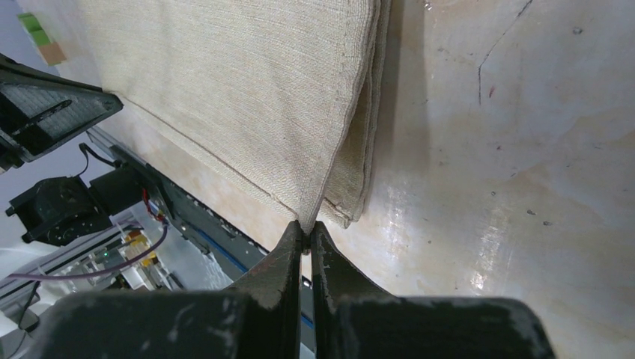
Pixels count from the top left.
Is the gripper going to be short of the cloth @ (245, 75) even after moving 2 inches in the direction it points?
Yes.

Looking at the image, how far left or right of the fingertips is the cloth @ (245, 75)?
About 3.3 centimetres to the left, I think.

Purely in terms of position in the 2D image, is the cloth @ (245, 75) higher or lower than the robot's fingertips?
The cloth @ (245, 75) is higher in the 2D image.

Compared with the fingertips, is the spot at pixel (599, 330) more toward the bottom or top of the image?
The spot at pixel (599, 330) is closer to the bottom edge than the fingertips.

